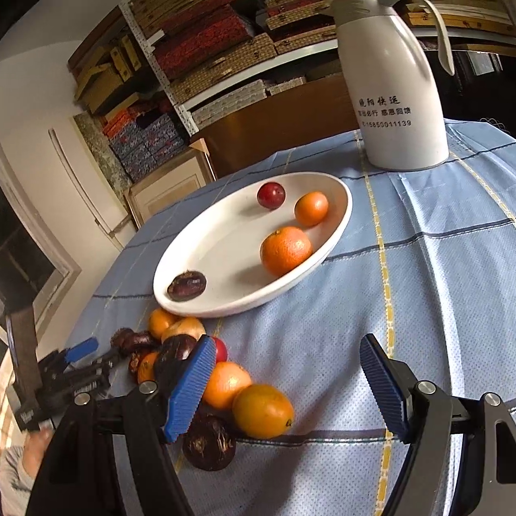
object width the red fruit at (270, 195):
3.8 centimeters
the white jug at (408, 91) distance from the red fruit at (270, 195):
24.1 centimeters
